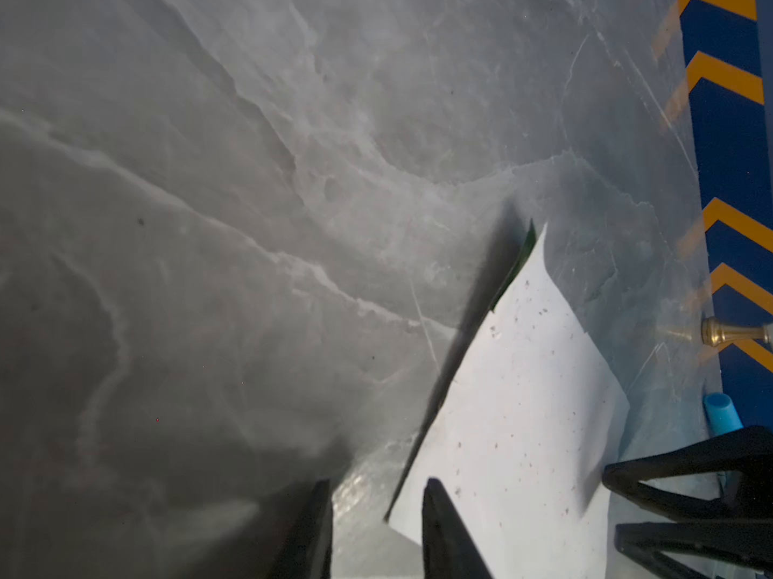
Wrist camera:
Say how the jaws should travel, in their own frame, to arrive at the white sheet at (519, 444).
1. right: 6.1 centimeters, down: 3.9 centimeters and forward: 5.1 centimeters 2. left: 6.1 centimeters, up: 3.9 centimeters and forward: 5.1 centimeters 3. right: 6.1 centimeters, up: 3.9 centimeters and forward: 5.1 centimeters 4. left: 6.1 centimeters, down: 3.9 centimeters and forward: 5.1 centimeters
1.
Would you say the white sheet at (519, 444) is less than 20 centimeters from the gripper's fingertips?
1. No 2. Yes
2.
